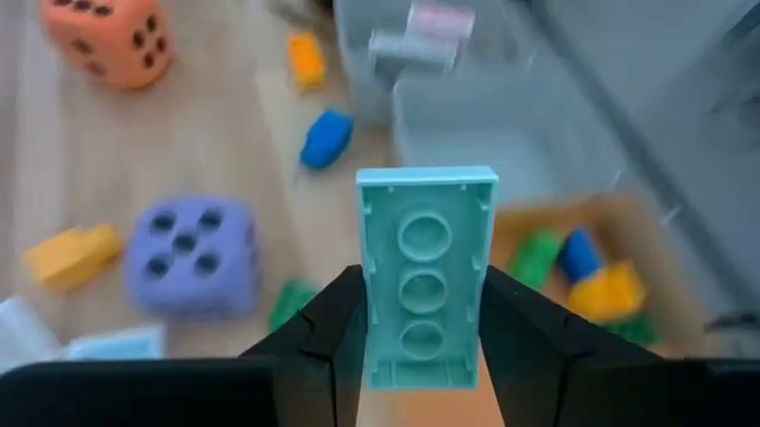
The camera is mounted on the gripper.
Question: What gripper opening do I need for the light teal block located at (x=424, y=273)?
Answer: 30 millimetres

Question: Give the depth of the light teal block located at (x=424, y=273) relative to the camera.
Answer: I'd estimate 93 millimetres.

